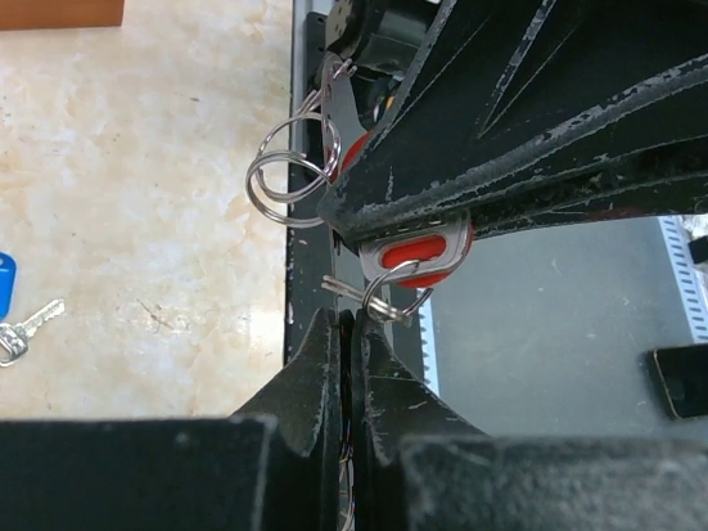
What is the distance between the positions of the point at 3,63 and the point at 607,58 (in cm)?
45.3

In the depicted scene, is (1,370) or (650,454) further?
(1,370)

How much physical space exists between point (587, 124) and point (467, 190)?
0.025 m

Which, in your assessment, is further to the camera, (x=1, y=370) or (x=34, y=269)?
(x=34, y=269)

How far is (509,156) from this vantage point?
103mm

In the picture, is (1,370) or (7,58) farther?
(7,58)

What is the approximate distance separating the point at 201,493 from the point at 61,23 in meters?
0.511

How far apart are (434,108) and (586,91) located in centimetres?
3.1

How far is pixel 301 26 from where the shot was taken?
0.556 meters

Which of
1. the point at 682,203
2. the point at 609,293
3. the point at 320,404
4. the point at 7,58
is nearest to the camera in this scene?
the point at 320,404

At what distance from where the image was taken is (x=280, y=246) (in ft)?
1.482

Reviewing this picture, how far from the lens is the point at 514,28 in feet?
0.396

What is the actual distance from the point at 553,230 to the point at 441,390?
237 millimetres

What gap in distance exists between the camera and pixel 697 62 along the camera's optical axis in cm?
8.4

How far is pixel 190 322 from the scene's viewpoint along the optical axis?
398mm

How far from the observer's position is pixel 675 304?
0.628 meters

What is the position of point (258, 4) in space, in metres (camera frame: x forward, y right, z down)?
(0.546, -0.095, -0.261)

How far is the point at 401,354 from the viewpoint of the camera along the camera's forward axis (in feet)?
1.490

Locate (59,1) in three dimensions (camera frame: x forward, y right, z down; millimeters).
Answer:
(419, -228, -204)

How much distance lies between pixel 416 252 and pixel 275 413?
5.1cm

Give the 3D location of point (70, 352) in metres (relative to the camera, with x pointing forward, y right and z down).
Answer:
(0.358, -0.184, 0.057)

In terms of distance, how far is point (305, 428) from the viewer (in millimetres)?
75

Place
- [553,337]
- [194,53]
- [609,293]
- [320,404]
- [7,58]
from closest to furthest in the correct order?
1. [320,404]
2. [7,58]
3. [194,53]
4. [553,337]
5. [609,293]
